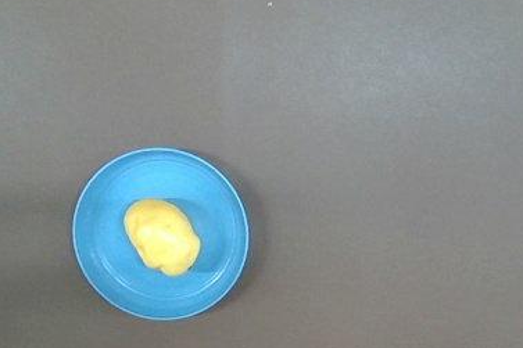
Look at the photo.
What depth does the camera see the potato at?
The camera is separated from the potato by 570mm.

width of the potato?
The physical width of the potato comes out to 63mm.

What's the biggest dimension of the potato?
A ruler laid along the potato would read about 92mm.

